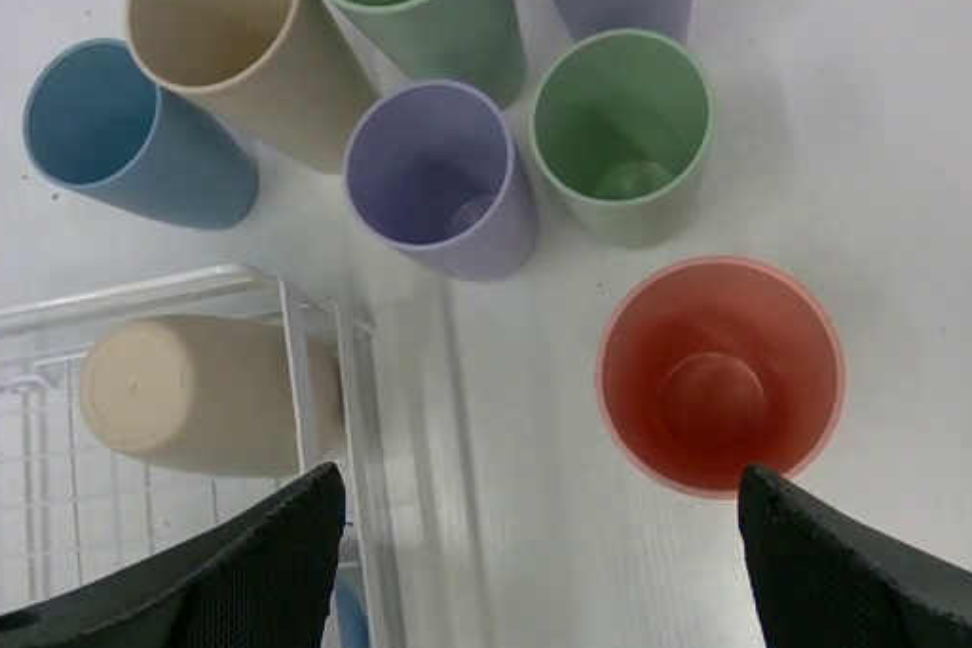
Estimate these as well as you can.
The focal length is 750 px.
Suppose the blue cup seen at column 109, row 135 and the pink cup seen at column 722, row 371 swapped spots. In the image, which side of the pink cup seen at column 722, row 371 would the blue cup seen at column 109, row 135 then be on: right or left? -> Right
After rotating the image 180 degrees, does the pale green tumbler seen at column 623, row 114 appear to the left of the blue cup seen at column 109, row 135? -> Yes
To place a caption next to the pale green tumbler inside the gap between the pale green tumbler and the gripper, should it sit to the left or right of the pale green tumbler? -> Left
Should a hand pushing the pink cup seen at column 722, row 371 toward the gripper rest on its right side, camera's view? -> Yes
